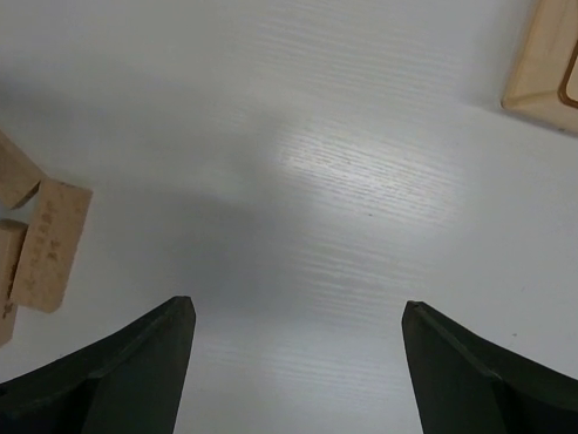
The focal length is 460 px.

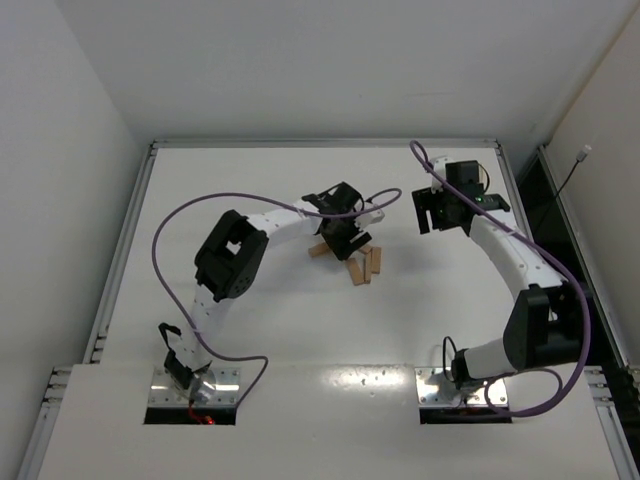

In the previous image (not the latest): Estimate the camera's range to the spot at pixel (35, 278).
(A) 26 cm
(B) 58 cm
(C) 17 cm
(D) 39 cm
(A) 26 cm
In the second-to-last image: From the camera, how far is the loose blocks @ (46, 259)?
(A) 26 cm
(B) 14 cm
(A) 26 cm
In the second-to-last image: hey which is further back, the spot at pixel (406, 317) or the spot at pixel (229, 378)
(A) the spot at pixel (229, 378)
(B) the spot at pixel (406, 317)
(A) the spot at pixel (229, 378)
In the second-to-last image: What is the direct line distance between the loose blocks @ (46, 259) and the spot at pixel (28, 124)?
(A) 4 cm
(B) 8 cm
(B) 8 cm
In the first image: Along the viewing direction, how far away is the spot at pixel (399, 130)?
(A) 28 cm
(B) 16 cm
(A) 28 cm
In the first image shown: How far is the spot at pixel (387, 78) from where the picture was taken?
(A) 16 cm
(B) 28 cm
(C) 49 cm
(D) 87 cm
(B) 28 cm
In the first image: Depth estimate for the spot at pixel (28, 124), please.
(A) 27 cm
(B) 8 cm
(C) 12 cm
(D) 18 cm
(A) 27 cm
